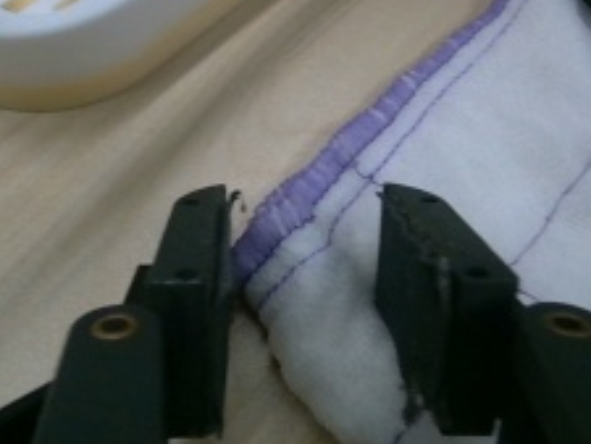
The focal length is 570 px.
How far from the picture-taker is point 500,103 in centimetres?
11.3

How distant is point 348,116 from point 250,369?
0.060m

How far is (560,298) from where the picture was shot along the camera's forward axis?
0.095 metres

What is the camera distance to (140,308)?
0.223 feet

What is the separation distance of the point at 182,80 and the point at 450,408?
0.301 ft

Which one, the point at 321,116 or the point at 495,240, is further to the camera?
the point at 321,116

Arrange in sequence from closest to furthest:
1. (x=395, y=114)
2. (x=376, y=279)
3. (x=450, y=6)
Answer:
(x=376, y=279), (x=395, y=114), (x=450, y=6)

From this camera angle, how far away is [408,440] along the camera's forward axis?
0.277 feet

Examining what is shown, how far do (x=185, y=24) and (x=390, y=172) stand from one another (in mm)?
60

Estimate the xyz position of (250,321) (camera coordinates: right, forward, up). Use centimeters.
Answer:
(-0.8, 9.6, -1.6)

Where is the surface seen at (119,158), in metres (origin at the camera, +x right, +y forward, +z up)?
(-0.038, 0.120, 0.014)

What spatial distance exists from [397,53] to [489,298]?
0.284 ft

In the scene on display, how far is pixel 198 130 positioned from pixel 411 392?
0.071 meters

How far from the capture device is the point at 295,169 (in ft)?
0.406

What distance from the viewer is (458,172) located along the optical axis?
105 mm

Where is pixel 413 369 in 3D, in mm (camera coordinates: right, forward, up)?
(16, 82, -20)

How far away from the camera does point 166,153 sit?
0.401ft

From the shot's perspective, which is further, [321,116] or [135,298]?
[321,116]

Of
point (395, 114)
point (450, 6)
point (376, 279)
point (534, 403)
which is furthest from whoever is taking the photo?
point (450, 6)

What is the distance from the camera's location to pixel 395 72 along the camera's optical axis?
0.452 feet

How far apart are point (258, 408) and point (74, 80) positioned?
7.5 cm

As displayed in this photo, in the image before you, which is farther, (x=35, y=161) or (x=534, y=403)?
(x=35, y=161)

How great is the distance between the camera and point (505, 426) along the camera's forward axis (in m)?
0.072
